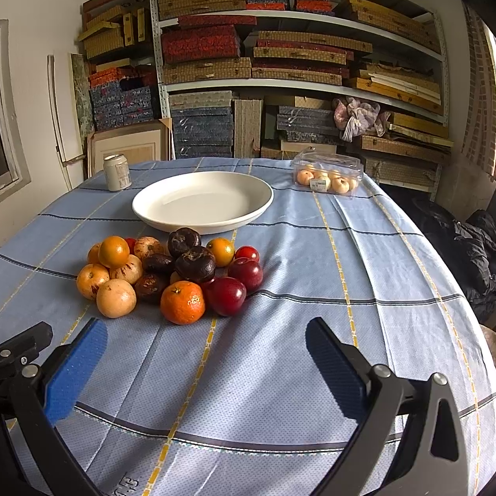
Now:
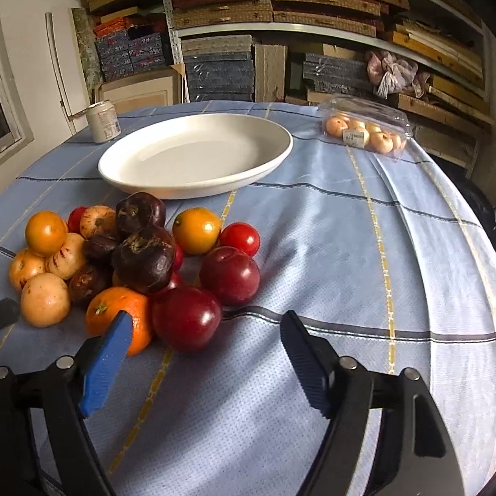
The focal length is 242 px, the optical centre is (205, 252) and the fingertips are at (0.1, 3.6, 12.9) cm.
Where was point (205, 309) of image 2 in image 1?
[237, 288]
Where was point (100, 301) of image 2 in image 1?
[174, 287]
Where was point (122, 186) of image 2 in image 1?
[154, 224]
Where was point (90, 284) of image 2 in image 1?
[155, 284]
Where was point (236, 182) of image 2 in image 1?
[236, 223]
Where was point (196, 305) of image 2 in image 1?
[232, 286]
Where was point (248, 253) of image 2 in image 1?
[255, 260]
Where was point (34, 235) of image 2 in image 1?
[109, 251]
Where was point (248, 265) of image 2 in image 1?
[256, 266]
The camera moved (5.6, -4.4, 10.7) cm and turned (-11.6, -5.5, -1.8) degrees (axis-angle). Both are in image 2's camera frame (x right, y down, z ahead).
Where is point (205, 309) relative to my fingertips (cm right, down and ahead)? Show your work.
Same point in image 1: (237, 288)
Lens distortion: small
With the camera's turn undone = (237, 288) rotated by (11.6, 5.5, 1.8) degrees = (260, 240)
Shift in y = 240 - 309 = -69 px
Pixels from centre = 240 - 252 = -12 px
Depth = (focal length * move down - pixels from centre * move ahead) / shift = (242 * (-4.4) - (-12) * 10.7) / (-69) = (-1064.8 - (-128.4)) / (-69) = -936.4 / (-69) = 13.6 cm
Right of the camera = (x - centre x) * depth / focal length = (205 - 205) * 13.6 / 242 = 0.0 cm
Down from the camera = (y - centre y) * depth / focal length = (309 - 252) * 13.6 / 242 = 3.2 cm
From the fingertips = (right, down, depth) - fingertips = (0.0, 3.2, 13.6) - (0.1, 3.6, 12.9) = (-0.1, -0.4, 0.7) cm
If I closed now, would that point be between the fingertips? maybe
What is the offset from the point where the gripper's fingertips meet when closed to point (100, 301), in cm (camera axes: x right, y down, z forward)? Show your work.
Same point in image 1: (174, 287)
Lens distortion: too large to triangulate
Estimated depth ~ 13.4 cm
Right of the camera ~ -6.3 cm
Down from the camera ~ 3.0 cm
From the fingertips = (right, down, depth) - fingertips = (-6.3, 3.0, 13.4) - (0.1, 3.6, 12.9) = (-6.4, -0.6, 0.5) cm
If I closed now, would that point be between the fingertips? no
